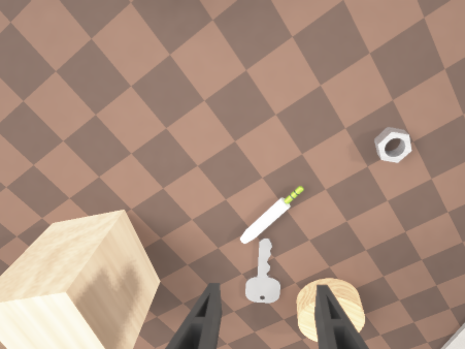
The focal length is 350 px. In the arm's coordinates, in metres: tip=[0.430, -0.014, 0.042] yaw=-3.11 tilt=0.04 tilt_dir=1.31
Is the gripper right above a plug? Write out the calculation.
Plug: at (269, 216)
Where the gripper would land: (270, 214)
Offset right in the picture ≈ 0.000 m
Offset up in the picture ≈ -0.002 m
Picture right, in the arm's axes = (cos(yaw), sin(yaw)) = (cos(-3.11), sin(-3.11)) = (-1.000, -0.032)
Picture up, in the arm's axes = (-sin(yaw), cos(yaw)) = (0.032, -1.000)
Move = offset right * picture right + offset up * picture up = 0.000 * (-1.000, -0.032) + (-0.002) * (0.032, -1.000) = (0.000, 0.002) m
Target = tip + move = (0.430, -0.014) + (0.000, 0.002) = (0.430, -0.012) m
Length of the move = sqrt(0.000^2 + 0.002^2) = 0.002 m
Lined up (within 0.02 m)? 0.002 < 0.02, so yes
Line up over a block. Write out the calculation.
Block: at (76, 298)
Where the gripper would land: (270, 214)
Offset right in the picture ≈ -0.091 m
Offset up in the picture ≈ -0.010 m
Picture right, in the arm's axes = (cos(yaw), sin(yaw)) = (cos(-3.11), sin(-3.11)) = (-1.000, -0.032)
Picture up, in the arm's axes = (-sin(yaw), cos(yaw)) = (0.032, -1.000)
Move = offset right * picture right + offset up * picture up = -0.091 * (-1.000, -0.032) + (-0.010) * (0.032, -1.000) = (0.091, 0.013) m
Target = tip + move = (0.430, -0.014) + (0.091, 0.013) = (0.521, -0.001) m
Length of the move = sqrt(0.091^2 + 0.013^2) = 0.092 m
Lined up before the move (within 0.02 m)? 0.092 >= 0.02, so no
